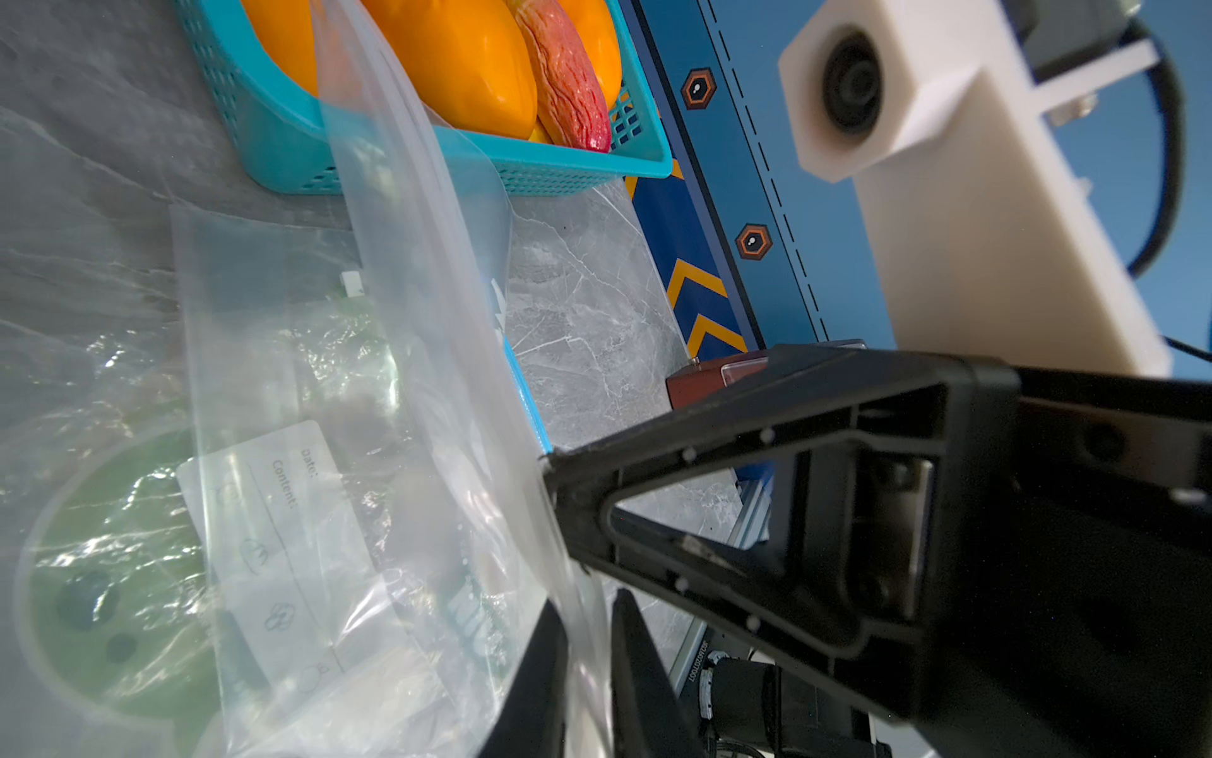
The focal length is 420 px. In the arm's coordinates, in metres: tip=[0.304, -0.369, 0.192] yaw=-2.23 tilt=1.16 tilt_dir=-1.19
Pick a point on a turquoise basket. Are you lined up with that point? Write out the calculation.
Turquoise basket: pixel (275, 162)
Going straight down, the gripper lands at: (309, 600)
Error right in the picture ≈ -0.072 m
Error up in the picture ≈ 0.170 m
Picture right, in the arm's axes = (cos(yaw), sin(yaw)) = (cos(-2.23), sin(-2.23)) = (-0.612, -0.790)
Picture up, in the arm's axes = (-sin(yaw), cos(yaw)) = (0.790, -0.612)
Move = error right · picture right + error up · picture up = -0.072 · (-0.612, -0.790) + 0.170 · (0.790, -0.612) = (0.178, -0.047) m
Target = tip + move = (0.304, -0.369) + (0.178, -0.047) = (0.482, -0.416) m
Length of the move = √(0.178² + (-0.047)²) = 0.184 m
Lined up (within 0.02 m)? 0.184 ≥ 0.02, so no
